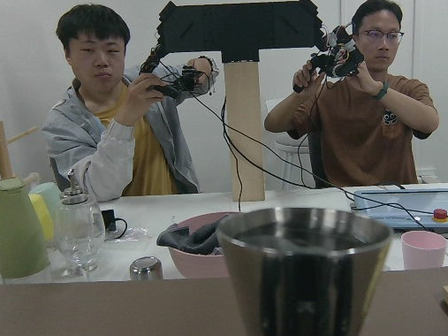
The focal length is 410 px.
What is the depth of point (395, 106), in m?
1.373
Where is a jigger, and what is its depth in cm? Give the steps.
Location: (304, 266)
Endpoints: (232, 284), (375, 284)
Span in pixels = 375 - 232 = 143 px
Real span ≈ 6.1 cm
Depth = focal length × real span / span in pixels = 410 × 6.1 / 143 = 17.5 cm
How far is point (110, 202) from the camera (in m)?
1.210
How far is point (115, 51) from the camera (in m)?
1.209
